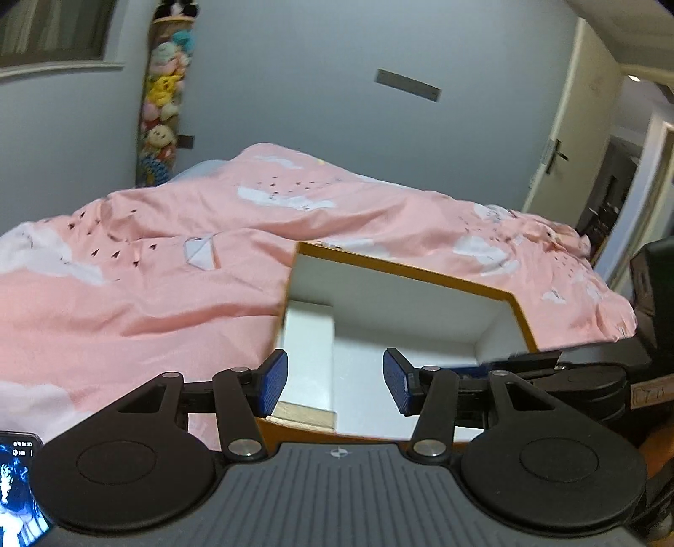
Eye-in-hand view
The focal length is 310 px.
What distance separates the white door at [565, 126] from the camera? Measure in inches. Looks like 60 inches.
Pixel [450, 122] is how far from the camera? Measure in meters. 1.79 meters, roughly.
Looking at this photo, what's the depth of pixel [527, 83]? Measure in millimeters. 1539 millimeters.
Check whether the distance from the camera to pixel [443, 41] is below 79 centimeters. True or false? false
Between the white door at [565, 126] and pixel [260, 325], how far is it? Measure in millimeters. The distance is about 2296 millimeters.
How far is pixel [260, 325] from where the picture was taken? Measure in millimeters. 348 millimeters from the camera.
